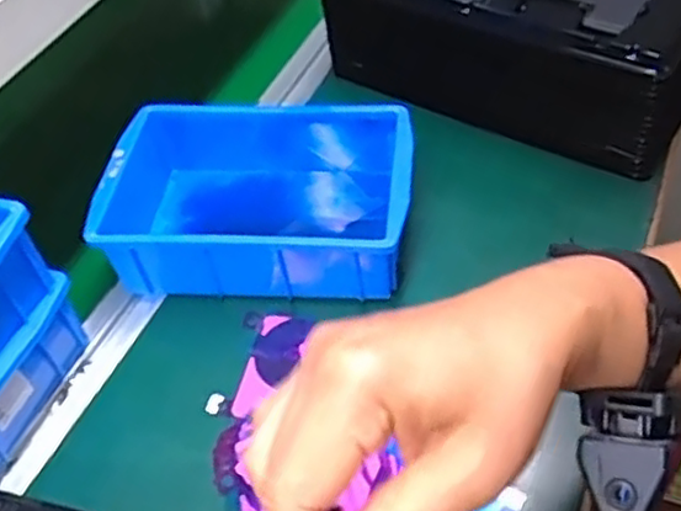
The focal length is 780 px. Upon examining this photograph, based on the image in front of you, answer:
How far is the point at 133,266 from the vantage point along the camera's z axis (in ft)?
1.70

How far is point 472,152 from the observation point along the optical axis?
1.972ft

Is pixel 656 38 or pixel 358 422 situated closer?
pixel 358 422

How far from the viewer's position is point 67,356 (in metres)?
0.51

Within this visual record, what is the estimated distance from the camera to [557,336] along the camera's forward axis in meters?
0.26

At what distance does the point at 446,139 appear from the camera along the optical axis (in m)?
0.61

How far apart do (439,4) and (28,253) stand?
33.0cm

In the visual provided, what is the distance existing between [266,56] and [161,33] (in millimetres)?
148

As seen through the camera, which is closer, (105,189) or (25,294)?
(25,294)

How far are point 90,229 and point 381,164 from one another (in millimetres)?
203

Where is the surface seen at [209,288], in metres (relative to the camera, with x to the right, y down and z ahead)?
(-0.086, 0.022, 0.528)

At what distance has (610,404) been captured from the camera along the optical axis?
0.999 feet

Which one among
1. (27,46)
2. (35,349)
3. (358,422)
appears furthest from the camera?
(35,349)

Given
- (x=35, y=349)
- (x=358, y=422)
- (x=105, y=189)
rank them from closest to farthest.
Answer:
(x=358, y=422) → (x=35, y=349) → (x=105, y=189)

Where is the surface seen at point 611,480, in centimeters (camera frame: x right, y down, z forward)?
(10.0, 8.3, 28.6)

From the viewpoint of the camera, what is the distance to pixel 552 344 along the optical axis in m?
0.25

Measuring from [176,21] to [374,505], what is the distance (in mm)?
966

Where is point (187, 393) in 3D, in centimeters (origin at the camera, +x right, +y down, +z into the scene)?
(-9.3, 8.4, 49.1)

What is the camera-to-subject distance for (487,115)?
598 mm

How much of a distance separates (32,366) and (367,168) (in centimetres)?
25.7

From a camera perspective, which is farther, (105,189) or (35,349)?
(105,189)

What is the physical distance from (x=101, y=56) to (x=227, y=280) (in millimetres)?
633

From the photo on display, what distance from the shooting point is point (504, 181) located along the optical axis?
0.59 metres
